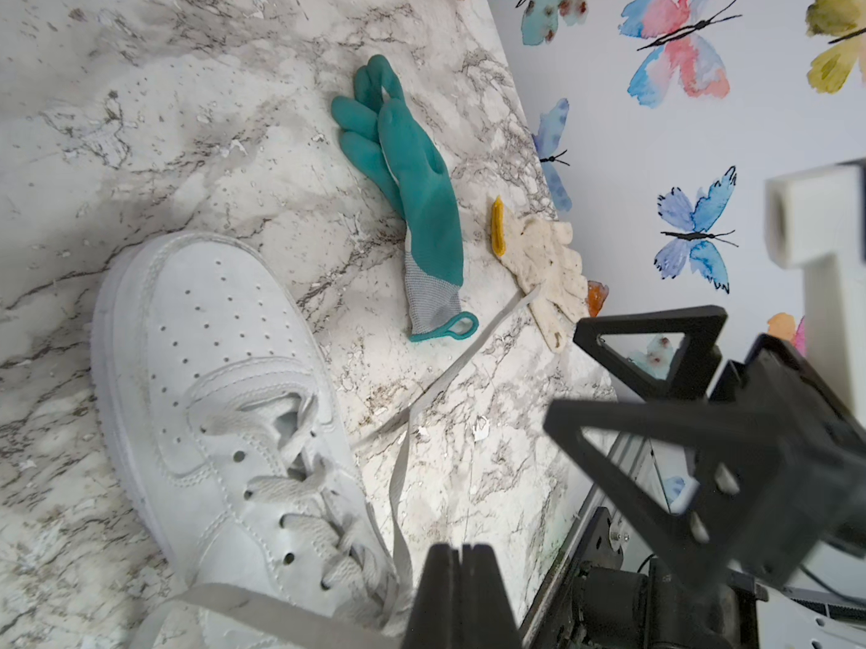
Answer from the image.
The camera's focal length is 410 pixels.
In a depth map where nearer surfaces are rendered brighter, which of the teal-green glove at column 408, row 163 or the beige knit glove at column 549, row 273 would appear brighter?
the teal-green glove
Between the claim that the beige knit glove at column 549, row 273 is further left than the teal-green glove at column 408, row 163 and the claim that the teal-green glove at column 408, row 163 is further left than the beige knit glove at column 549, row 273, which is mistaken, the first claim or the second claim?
the first claim
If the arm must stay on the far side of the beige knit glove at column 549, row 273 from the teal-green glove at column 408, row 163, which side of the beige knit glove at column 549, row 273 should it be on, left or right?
right
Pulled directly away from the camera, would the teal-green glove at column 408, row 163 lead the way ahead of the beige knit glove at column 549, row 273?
no
